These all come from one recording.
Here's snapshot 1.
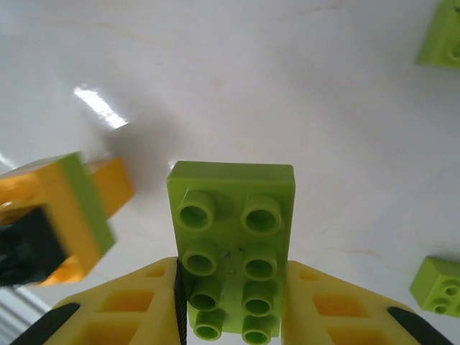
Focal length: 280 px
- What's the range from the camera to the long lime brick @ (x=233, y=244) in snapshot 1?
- 7.7 cm.
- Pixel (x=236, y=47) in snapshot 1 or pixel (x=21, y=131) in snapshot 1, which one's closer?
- Pixel (x=236, y=47) in snapshot 1, I think.
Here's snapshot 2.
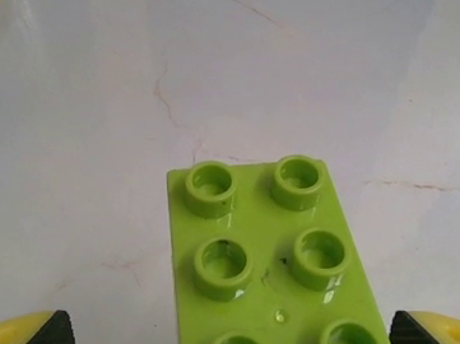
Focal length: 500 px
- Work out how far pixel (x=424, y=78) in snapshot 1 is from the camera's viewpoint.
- Roughly 16.0 cm from the viewpoint.
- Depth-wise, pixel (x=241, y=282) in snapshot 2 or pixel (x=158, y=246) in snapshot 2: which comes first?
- The nearer one is pixel (x=241, y=282) in snapshot 2.
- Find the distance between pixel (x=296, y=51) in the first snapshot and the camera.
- It's about 16.5 cm away.
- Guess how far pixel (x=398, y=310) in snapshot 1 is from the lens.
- Close to 6.2 cm.
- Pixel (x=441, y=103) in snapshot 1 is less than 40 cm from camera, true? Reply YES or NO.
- YES
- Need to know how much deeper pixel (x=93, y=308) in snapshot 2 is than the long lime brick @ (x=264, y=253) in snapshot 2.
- by 10.5 cm
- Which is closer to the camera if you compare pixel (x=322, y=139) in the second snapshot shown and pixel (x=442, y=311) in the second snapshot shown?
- Pixel (x=442, y=311) in the second snapshot shown, it seems.
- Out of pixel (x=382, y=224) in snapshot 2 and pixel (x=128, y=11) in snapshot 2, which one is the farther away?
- Pixel (x=128, y=11) in snapshot 2.
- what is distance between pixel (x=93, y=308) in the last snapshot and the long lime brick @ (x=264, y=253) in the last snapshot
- Approximately 12.5 cm.
